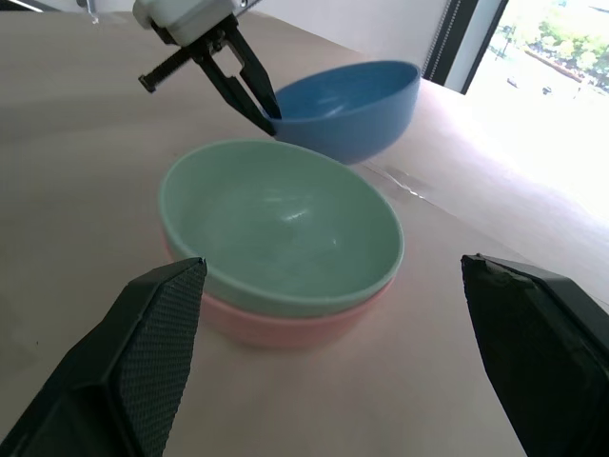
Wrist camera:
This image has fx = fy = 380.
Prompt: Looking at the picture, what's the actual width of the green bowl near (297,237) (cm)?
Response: 13.3 cm.

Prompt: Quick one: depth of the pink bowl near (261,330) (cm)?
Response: 19.5 cm.

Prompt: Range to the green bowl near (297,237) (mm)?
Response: 270 mm.

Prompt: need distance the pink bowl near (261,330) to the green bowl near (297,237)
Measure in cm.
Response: 9.0 cm.

